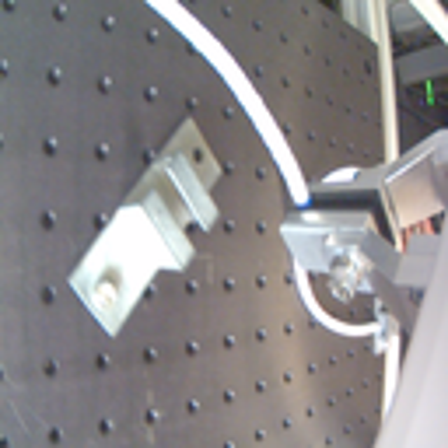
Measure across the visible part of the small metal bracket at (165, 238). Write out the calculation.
Actual size ≈ 3.4 cm
Opposite edges: (123, 207), (191, 257)
Size in pixels = √((191 − 123)² + (257 − 207)²) = 84 px
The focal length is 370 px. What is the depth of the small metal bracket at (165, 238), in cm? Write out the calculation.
Distance from the camera = focal length × actual size ÷ size in pixels = 370 × 3.4 ÷ 84 = 15.0 cm
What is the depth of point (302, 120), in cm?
24.5
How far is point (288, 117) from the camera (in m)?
0.237
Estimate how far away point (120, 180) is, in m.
0.168
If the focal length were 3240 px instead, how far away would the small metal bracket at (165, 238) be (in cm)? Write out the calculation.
Distance from the camera = focal length × actual size ÷ size in pixels = 3240 × 3.4 ÷ 84 = 131.1 cm
